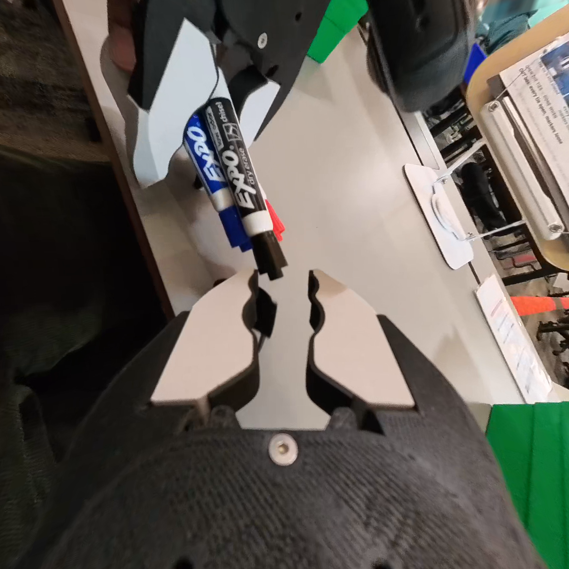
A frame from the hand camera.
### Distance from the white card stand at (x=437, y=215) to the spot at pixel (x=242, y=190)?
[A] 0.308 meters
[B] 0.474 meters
B

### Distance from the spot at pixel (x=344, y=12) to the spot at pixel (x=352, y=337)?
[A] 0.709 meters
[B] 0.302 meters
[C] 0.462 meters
C

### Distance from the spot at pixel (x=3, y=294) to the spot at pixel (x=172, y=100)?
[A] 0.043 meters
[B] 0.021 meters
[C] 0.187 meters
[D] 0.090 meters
C

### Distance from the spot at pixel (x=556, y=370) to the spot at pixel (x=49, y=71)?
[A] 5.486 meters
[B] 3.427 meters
A

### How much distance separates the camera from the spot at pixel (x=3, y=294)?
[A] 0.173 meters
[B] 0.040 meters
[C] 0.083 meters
A

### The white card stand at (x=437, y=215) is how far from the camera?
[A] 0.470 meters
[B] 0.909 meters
A

